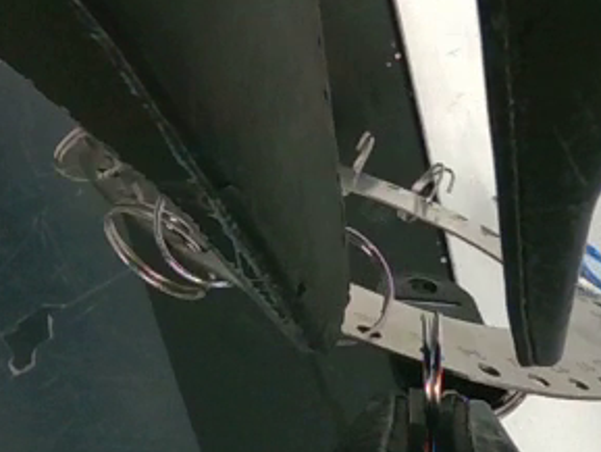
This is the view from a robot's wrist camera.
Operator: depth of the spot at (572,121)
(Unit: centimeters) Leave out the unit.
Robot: 7.7
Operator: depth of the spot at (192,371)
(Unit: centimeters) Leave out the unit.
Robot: 42.0
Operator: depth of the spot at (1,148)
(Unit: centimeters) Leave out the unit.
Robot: 40.9
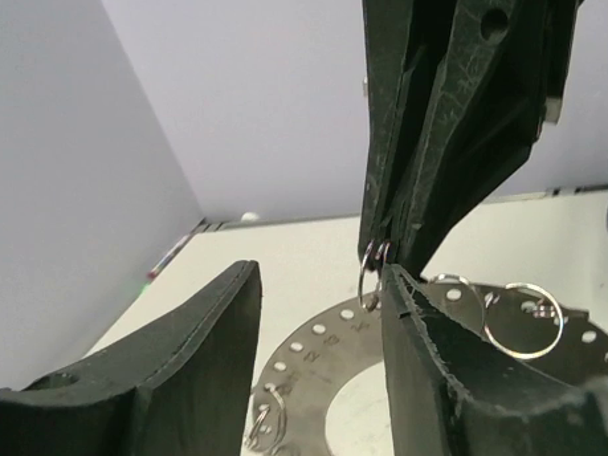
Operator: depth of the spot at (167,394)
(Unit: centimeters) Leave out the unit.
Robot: 7.5
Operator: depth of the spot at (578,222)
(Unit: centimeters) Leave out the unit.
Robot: 71.1
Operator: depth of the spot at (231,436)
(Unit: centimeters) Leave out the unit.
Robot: 11.6
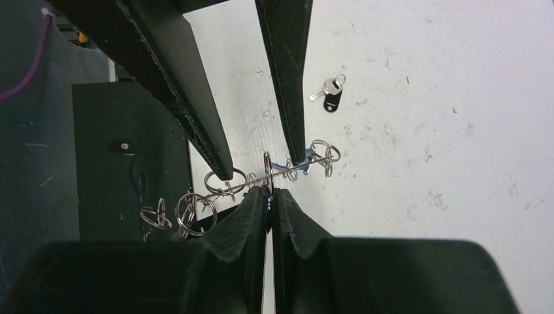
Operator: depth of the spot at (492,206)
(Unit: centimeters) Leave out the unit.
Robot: 44.4
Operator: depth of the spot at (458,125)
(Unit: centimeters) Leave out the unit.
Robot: 45.8
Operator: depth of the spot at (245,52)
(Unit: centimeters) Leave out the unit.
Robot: 41.1
